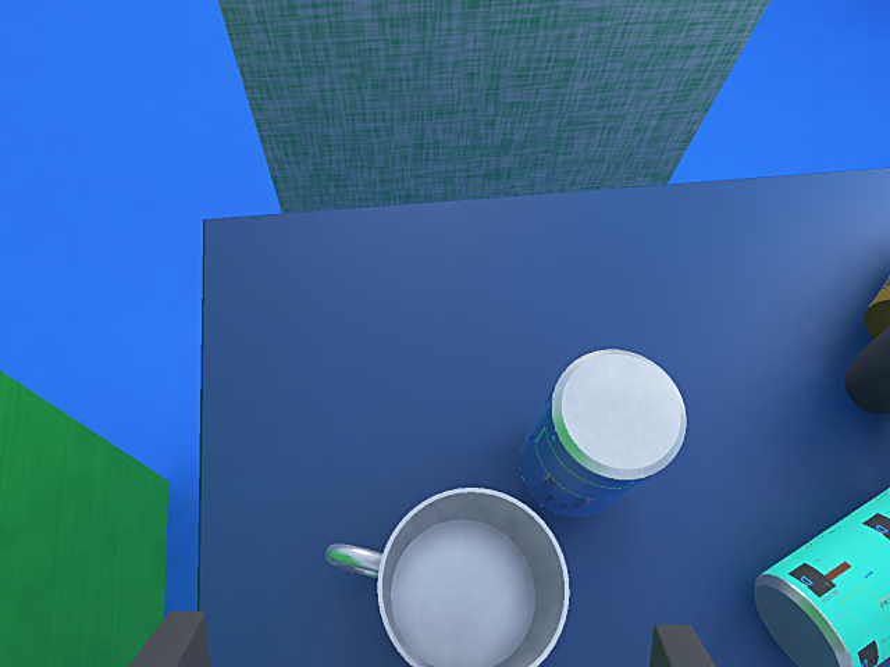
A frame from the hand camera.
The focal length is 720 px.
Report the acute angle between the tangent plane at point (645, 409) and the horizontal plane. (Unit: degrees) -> 0 deg
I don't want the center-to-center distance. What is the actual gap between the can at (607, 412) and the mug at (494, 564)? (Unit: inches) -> 1 inch
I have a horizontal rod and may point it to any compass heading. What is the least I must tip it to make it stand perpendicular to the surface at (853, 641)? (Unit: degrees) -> 72 deg
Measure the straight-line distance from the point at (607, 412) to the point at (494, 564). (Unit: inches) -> 6 inches
